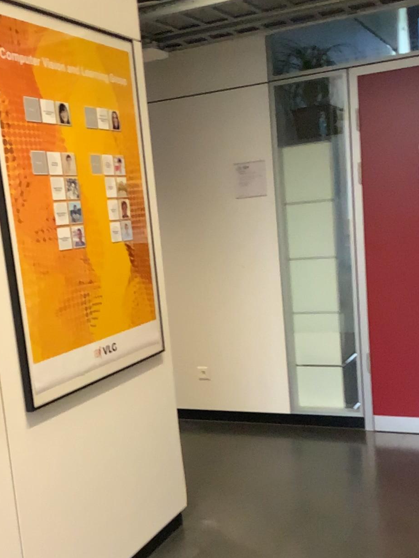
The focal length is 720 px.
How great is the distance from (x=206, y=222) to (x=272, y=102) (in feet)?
2.79

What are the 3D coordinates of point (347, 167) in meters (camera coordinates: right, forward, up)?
(0.82, 4.37, 0.66)

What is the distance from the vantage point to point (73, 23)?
263 centimetres

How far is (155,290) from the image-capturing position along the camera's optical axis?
10.3 ft

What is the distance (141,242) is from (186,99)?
1958 mm

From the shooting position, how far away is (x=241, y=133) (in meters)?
4.55

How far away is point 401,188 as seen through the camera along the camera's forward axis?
420 cm

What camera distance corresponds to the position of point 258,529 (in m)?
3.18

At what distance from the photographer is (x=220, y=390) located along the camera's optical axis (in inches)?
191

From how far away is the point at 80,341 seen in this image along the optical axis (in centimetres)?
258

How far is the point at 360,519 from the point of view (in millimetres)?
3204

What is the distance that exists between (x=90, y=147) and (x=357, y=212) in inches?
82.2

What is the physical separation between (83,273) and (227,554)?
134 cm

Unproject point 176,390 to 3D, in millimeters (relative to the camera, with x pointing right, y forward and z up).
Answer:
(-227, 4899, -756)

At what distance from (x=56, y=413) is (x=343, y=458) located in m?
2.08

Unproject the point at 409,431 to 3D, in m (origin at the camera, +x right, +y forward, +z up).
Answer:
(1.18, 4.27, -0.90)

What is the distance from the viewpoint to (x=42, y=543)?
93.3 inches
